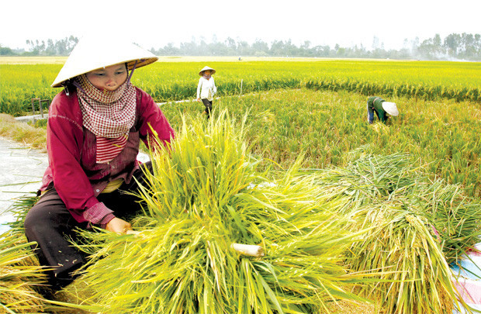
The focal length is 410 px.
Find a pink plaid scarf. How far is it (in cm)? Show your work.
Position in the image: (107, 115)
Edges: (84, 74), (115, 157)
Span in the image = √((115 - 84)² + (157 - 74)²) = 89 px
Actual span ≈ 36.9 cm
Distance = focal length × actual span / span in the image = 410 × 36.9 / 89 = 170.0 cm
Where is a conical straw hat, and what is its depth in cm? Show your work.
Position in the image: (102, 56)
Edges: (64, 64), (153, 53)
Span in the image = √((153 - 64)² + (64 - 53)²) = 90 px
Actual span ≈ 35.2 cm
Distance = focal length × actual span / span in the image = 410 × 35.2 / 90 = 160.4 cm
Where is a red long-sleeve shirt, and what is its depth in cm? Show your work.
Position in the image: (82, 154)
Edges: (40, 190), (153, 101)
Span in the image = √((153 - 40)² + (190 - 101)²) = 144 px
Actual span ≈ 58.6 cm
Distance = focal length × actual span / span in the image = 410 × 58.6 / 144 = 166.8 cm
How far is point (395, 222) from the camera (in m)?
1.60
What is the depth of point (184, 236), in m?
1.24
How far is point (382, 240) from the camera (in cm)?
156.5
